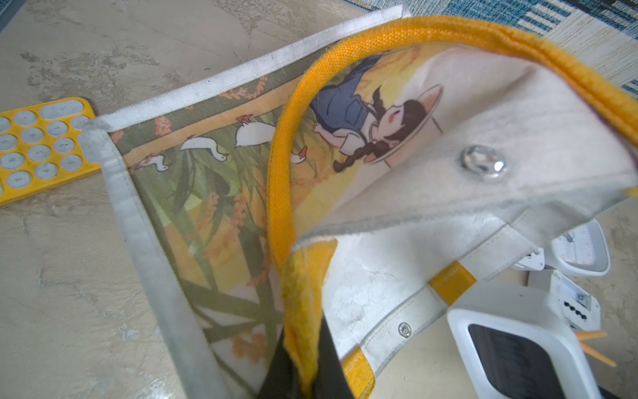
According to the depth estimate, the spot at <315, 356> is 6.4 cm from the camera.
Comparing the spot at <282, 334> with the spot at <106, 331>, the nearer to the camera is the spot at <282, 334>.
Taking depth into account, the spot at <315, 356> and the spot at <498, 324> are 13.5 cm apart.
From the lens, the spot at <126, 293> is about 21.4 cm away.
